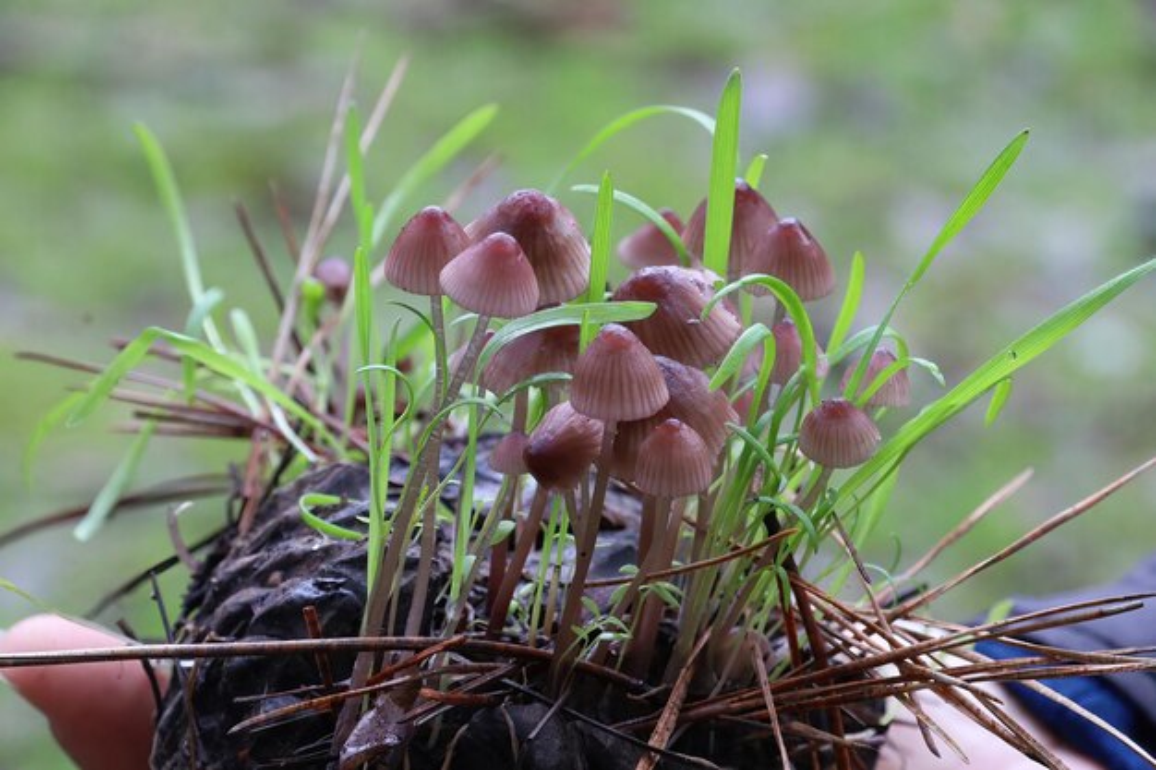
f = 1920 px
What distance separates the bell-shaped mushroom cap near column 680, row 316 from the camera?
28.3 centimeters

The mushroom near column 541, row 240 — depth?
28.4 centimeters

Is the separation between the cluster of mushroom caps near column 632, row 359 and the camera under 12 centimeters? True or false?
false

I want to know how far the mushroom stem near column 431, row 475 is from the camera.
29.6 centimeters

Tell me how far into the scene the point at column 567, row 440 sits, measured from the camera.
27.9 centimeters

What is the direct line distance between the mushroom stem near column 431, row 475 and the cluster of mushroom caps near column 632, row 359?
4.6 centimeters

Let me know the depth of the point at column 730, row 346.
29.0 centimeters

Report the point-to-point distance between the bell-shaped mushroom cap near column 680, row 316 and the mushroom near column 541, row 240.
2.3 centimeters

